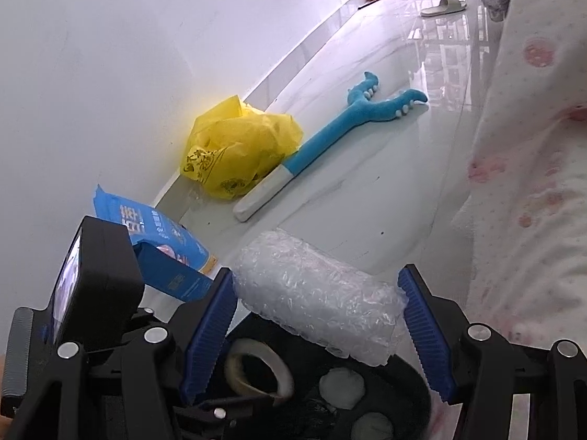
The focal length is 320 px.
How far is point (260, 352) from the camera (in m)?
0.231
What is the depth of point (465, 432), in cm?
4.2
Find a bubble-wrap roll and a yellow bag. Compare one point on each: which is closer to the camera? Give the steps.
Bubble-wrap roll: at (287, 281), depth ≈ 10.6 cm
Yellow bag: at (234, 142), depth ≈ 81.8 cm
Compare the depths: 10.6 < 81.8
Closer to the camera: bubble-wrap roll
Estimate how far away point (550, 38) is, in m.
0.143
